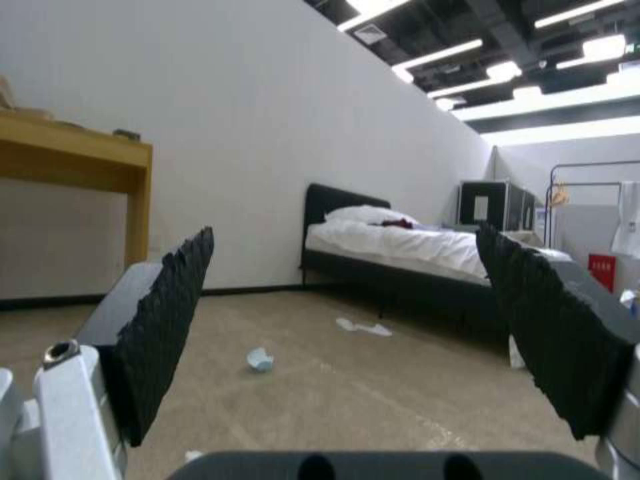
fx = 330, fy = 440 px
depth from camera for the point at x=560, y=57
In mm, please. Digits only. 6368
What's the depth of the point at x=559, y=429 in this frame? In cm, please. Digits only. 124.4
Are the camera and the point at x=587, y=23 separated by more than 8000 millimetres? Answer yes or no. No.
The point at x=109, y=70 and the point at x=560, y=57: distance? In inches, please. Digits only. 302.2
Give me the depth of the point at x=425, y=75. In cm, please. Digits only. 765.8
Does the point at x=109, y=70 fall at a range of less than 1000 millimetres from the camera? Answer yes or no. No.
